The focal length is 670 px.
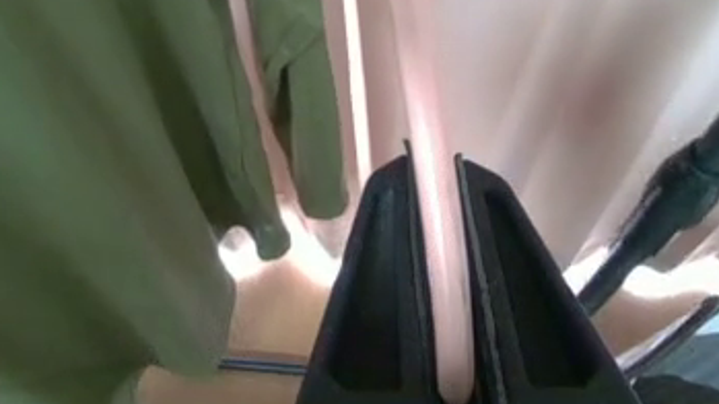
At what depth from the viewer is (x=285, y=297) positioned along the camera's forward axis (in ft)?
3.35

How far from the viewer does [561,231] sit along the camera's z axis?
1.05 metres

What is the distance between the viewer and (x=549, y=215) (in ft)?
3.31

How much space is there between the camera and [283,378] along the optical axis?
0.98 m

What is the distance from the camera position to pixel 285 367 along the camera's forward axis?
3.219ft

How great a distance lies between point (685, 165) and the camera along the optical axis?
30.9 cm
